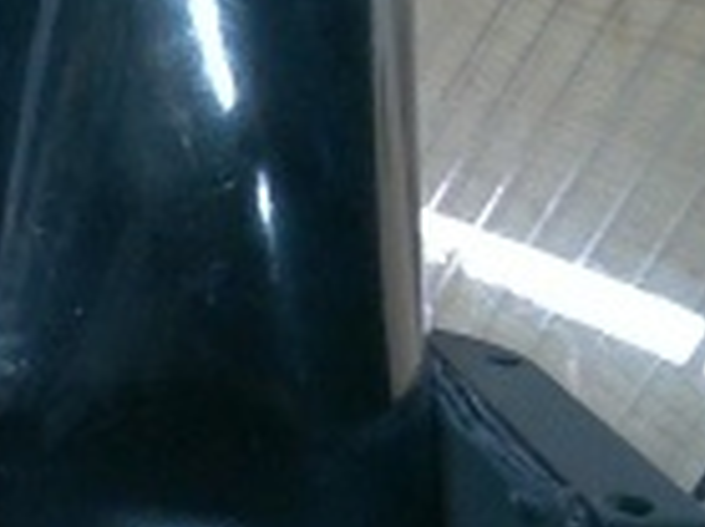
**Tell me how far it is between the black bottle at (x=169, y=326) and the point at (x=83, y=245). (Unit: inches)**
0.4 inches

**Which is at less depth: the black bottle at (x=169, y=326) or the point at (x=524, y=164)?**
The black bottle at (x=169, y=326)

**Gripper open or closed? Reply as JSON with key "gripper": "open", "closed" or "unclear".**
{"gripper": "unclear"}

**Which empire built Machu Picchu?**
Machu Picchu was built by the Inca Empire.

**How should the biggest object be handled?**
Grip it gently but firmly, since its shiny surface may be slippery and could scratch.

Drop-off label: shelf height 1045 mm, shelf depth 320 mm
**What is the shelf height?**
1045 mm

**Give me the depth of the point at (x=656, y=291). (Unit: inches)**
8.9 inches

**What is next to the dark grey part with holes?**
A large, shiny black object is next to the dark grey part with holes.

